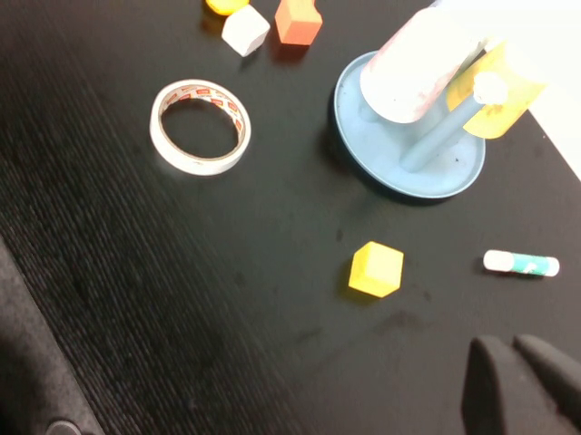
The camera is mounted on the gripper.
What is the distance between the camera and the yellow block seen at (378,263)?
Answer: about 47.6 centimetres
how wide would u say the yellow block seen at (378,263) is
Answer: about 4.5 centimetres
What's the depth of the glue stick seen at (497,260) in this frame?
Answer: about 54.1 centimetres
